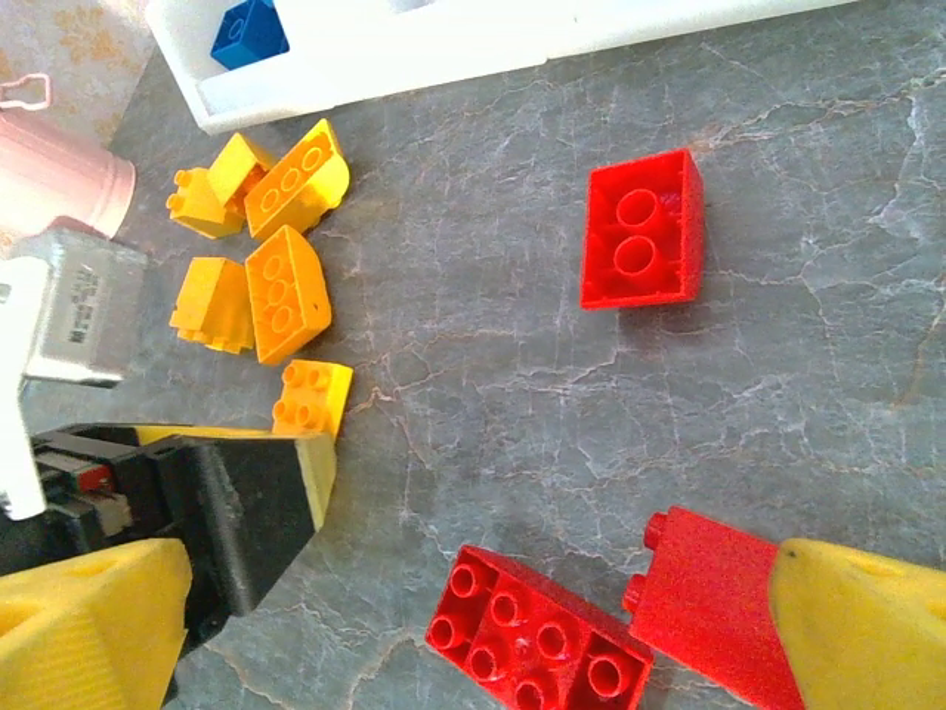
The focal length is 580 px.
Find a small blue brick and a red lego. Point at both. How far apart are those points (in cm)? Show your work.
Small blue brick: at (252, 36), depth ≈ 32.2 cm
Red lego: at (645, 203), depth ≈ 17.8 cm
Difference across the image ≈ 22.2 cm
Depth difference = 32.2 - 17.8 = 14.4 cm
Straight-line distance = √(difference across the image² + depth difference²) = √(22.2² + 14.4²) = 26.5 cm
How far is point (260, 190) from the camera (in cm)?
30.0
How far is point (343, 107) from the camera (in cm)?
32.4
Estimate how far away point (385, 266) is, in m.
0.266
